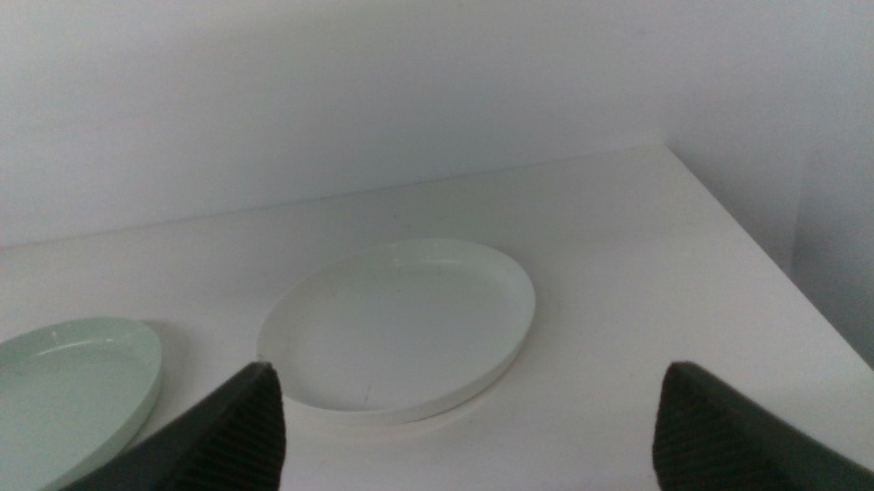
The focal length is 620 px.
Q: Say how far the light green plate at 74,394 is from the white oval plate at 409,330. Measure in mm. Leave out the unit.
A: 226
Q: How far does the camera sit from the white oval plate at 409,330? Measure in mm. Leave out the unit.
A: 412
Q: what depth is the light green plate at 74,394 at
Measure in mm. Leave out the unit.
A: 412
